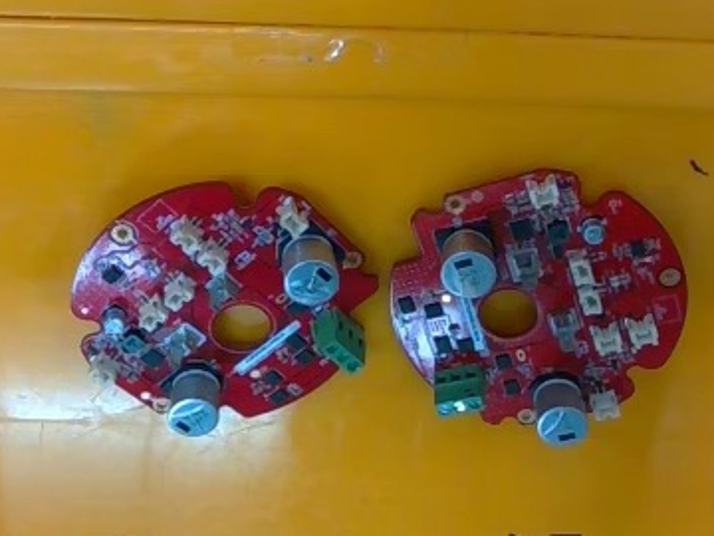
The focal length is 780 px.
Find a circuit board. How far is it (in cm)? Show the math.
Pixel: (611, 286)
Edge pixels: (391, 297), (685, 297)
Size in pixels = 685 - 391 = 294 px
Physical size ~ 9.1 cm
Depth = focal length * physical size / size in pixels = 780 * 9.1 / 294 = 24.1 cm
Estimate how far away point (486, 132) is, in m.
0.23
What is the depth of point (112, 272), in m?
0.23
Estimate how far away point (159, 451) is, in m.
0.28
